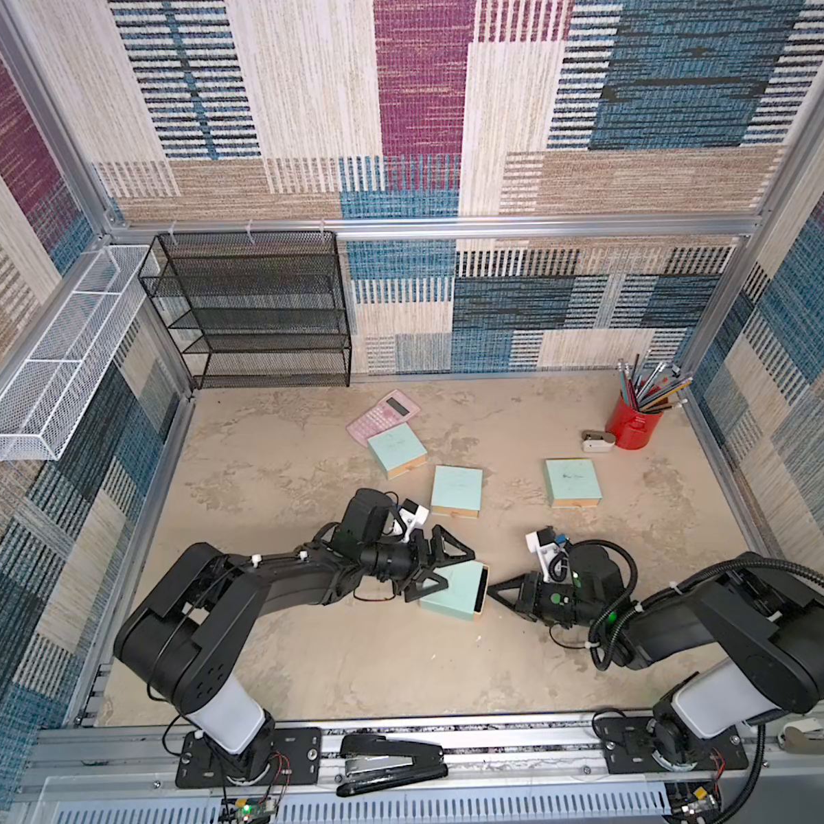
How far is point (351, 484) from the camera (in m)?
1.052
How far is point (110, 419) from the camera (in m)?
0.971
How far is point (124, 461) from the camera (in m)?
1.014
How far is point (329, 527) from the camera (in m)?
0.750
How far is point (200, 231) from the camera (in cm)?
92.9
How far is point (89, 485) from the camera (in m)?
0.900
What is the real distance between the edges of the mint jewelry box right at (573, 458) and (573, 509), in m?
0.103
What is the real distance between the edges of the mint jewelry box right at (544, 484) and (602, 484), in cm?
11.1
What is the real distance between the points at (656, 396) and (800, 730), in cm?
58.5
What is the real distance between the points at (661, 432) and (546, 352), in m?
0.311
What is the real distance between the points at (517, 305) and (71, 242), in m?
0.837
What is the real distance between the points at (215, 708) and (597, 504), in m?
0.737
